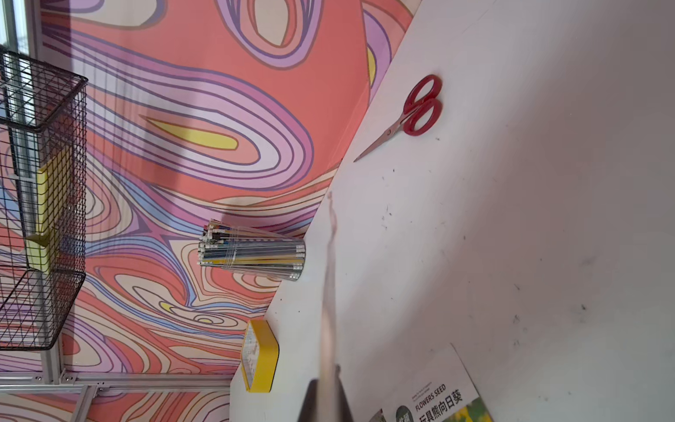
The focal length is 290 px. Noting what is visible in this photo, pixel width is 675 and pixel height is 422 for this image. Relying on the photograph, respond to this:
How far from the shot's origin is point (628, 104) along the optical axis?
191 millimetres

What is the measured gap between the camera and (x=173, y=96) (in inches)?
17.98

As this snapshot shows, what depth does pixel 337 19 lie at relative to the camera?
444 mm

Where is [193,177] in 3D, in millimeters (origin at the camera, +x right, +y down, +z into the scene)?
(-269, -57, 537)

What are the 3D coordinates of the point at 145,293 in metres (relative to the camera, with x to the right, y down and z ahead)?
(-0.457, 0.184, 0.667)

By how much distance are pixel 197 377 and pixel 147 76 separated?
32.66 inches

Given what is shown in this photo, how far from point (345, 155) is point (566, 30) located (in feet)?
1.092

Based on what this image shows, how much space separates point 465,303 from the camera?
0.828ft

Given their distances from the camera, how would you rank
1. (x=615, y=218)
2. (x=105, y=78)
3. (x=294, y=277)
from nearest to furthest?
(x=615, y=218) < (x=105, y=78) < (x=294, y=277)

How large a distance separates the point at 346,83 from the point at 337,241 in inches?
9.64

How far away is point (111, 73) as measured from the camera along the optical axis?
0.424 meters

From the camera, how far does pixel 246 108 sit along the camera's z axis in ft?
1.599

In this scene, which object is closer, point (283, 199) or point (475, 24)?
point (475, 24)

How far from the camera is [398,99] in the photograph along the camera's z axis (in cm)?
42.0

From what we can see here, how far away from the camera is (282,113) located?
0.504 m

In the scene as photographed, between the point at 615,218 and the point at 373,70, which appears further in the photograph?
the point at 373,70

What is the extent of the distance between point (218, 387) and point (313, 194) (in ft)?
2.349

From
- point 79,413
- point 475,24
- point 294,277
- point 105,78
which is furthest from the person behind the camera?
point 79,413

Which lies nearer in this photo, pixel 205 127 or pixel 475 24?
pixel 475 24

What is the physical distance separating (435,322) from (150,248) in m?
0.590

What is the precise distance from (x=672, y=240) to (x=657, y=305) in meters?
0.033

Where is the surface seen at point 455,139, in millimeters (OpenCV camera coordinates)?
(121, -68, 309)

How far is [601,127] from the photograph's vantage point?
20.0 centimetres
